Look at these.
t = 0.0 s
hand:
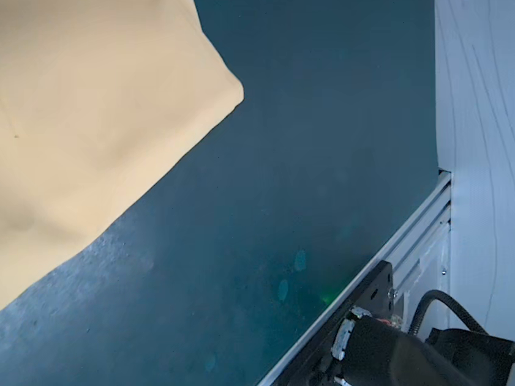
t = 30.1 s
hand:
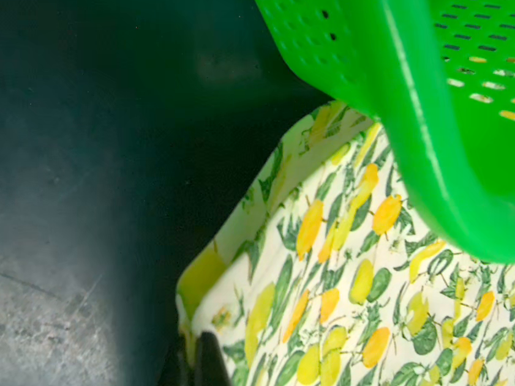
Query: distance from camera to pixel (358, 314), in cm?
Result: 22.3 cm
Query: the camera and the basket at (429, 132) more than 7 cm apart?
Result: Yep
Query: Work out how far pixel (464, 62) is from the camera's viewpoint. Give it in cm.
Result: 16.8 cm
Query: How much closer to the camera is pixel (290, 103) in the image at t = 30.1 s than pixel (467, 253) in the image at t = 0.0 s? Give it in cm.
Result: 46.4 cm
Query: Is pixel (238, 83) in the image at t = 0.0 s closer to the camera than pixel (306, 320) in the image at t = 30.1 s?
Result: Nope
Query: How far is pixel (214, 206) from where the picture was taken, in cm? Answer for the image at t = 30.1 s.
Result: 17.8 cm
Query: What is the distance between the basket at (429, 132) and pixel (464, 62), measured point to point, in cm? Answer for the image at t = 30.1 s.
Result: 9.6 cm
